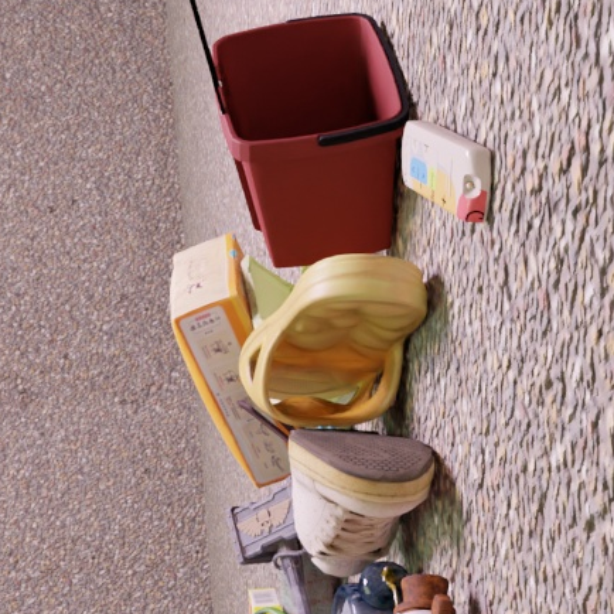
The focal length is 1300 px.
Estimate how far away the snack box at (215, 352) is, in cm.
122.1
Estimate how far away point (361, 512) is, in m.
0.834
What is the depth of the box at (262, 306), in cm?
112.8
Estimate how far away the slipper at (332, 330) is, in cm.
88.2
